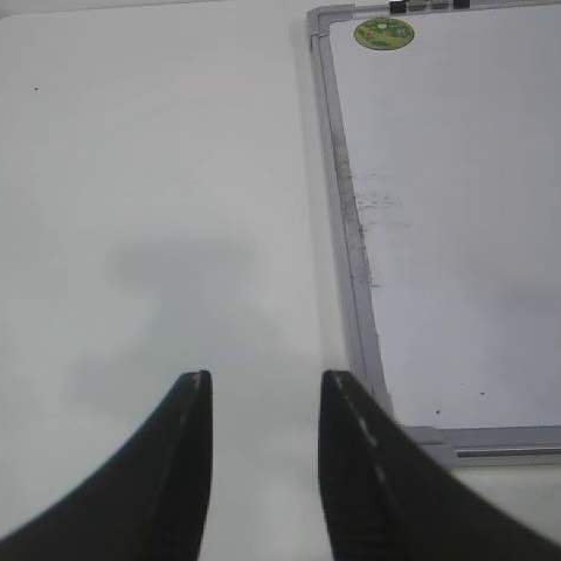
Operator: In this picture, how far from the camera is the board @ (x=489, y=291), in mm? Return JSON.
Robot: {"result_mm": 353}
Operator: Estimate the left/right move needed to align the gripper with the board @ (x=489, y=291). Measure in mm. Return JSON. Use signs: + is left.
Robot: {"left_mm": -139}
